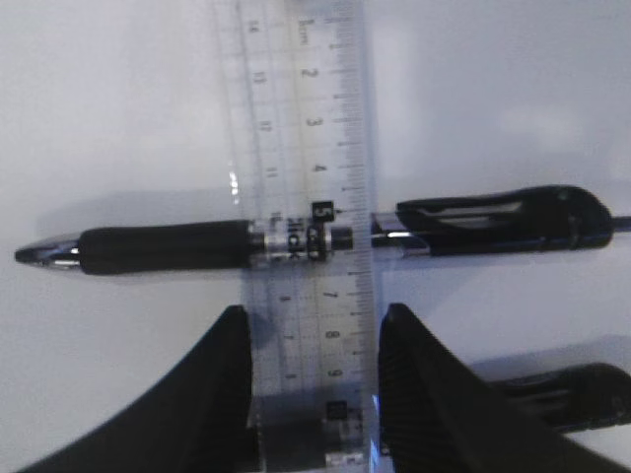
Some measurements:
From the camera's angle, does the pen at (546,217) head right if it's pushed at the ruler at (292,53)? no
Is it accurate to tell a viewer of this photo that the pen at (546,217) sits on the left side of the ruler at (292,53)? no
